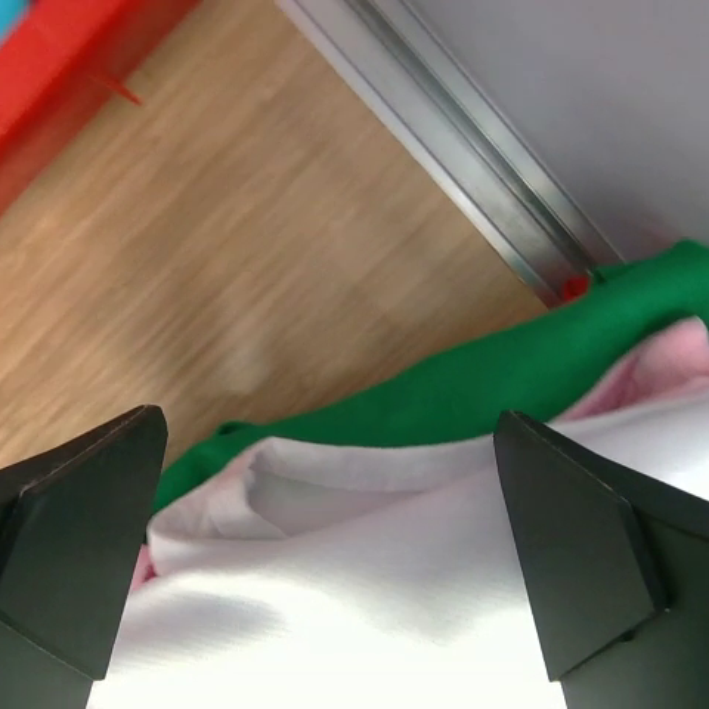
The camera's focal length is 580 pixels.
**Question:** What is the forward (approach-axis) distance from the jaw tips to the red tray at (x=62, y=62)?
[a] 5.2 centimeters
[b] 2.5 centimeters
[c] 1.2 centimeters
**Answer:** [a]

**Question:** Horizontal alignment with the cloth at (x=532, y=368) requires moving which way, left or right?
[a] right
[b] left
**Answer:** [a]

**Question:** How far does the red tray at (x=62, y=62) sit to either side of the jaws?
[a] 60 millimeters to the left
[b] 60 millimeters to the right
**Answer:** [a]

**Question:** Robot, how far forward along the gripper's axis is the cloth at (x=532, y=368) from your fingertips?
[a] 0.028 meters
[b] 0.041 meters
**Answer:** [a]

